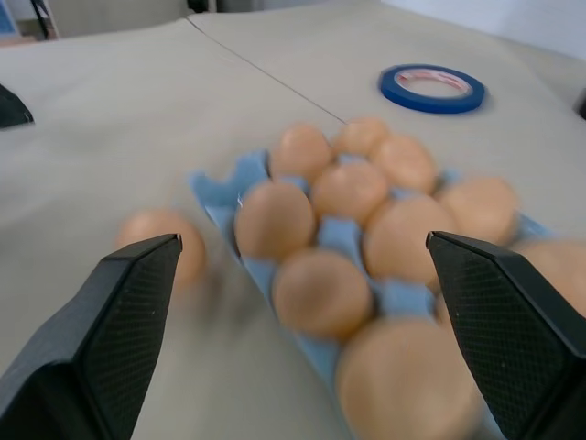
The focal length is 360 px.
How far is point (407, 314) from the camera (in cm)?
14.5
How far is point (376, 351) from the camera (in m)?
0.122
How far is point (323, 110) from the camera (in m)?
0.372
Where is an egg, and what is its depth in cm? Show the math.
Location: (322, 298)
Edge pixels: (273, 288), (372, 299)
Size in the image = √((372 - 273)² + (299 - 288)²) = 100 px
Physical size ≈ 4.2 cm
Depth = focal length · physical size / size in the image = 360 · 4.2 / 100 = 15.1 cm
